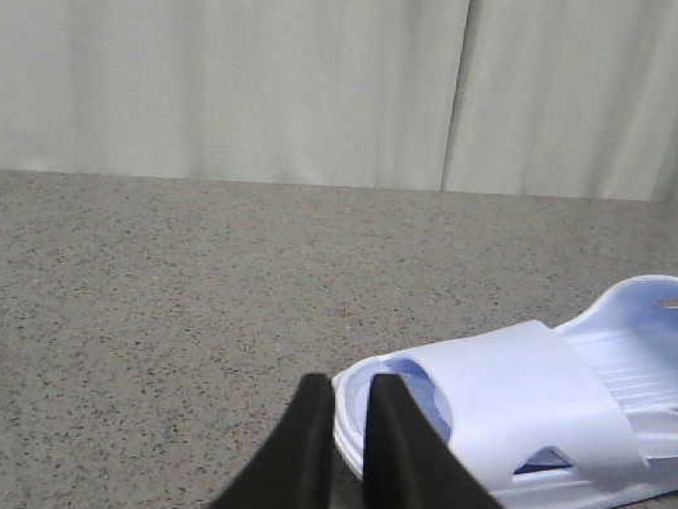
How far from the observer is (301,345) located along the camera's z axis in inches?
15.10

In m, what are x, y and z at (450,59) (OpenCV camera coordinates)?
(0.104, -0.181, 0.579)

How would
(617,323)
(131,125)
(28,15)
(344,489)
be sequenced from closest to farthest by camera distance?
(344,489) → (617,323) → (28,15) → (131,125)

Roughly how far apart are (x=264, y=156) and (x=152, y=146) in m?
0.101

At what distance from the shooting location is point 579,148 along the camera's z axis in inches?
26.28

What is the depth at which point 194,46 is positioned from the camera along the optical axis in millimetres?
542

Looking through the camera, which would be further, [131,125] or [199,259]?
[131,125]

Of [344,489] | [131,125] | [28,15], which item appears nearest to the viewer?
[344,489]

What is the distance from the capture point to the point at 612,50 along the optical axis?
622 mm

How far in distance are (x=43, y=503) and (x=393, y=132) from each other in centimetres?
44.1

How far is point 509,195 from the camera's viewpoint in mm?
666

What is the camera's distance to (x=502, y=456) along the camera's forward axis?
0.254 metres

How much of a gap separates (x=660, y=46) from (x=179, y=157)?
492 mm

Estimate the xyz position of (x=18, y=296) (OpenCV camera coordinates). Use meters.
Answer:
(-0.195, 0.025, 0.391)

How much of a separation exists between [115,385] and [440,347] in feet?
0.553

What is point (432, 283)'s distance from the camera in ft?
1.549

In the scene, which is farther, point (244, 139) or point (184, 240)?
point (244, 139)

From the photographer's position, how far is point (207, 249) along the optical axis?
47.4 cm

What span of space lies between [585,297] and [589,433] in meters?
0.238

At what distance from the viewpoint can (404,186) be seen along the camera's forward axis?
2.085ft

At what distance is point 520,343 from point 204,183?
0.365 m

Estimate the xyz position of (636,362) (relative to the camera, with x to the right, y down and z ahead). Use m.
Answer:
(0.160, 0.058, 0.338)
